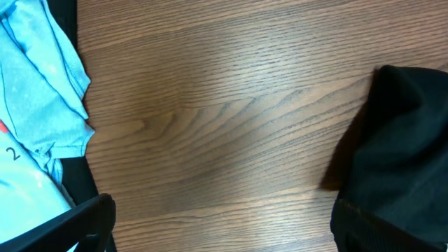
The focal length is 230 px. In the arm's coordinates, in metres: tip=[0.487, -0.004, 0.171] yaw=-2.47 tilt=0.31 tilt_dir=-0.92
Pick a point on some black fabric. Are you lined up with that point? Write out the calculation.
Black fabric: at (395, 186)
Where the gripper would land: (223, 133)
Offset right in the image ≈ 0.178 m
Offset up in the image ≈ -0.046 m
Image right, in the arm's axes = (cos(yaw), sin(yaw)) = (cos(-2.47), sin(-2.47)) = (-0.783, -0.622)
Image up, in the arm's axes = (-sin(yaw), cos(yaw)) = (0.622, -0.783)
Move = offset right × image right + offset up × image up = 0.178 × (-0.783, -0.622) + (-0.046) × (0.622, -0.783) = (-0.168, -0.075) m
Goal = tip + move = (0.487, -0.004) + (-0.168, -0.075) = (0.319, -0.079) m
Length of the move = √((-0.168)² + (-0.075)²) = 0.184 m
Lined up (within 0.02 m)? 0.184 ≥ 0.02, so no
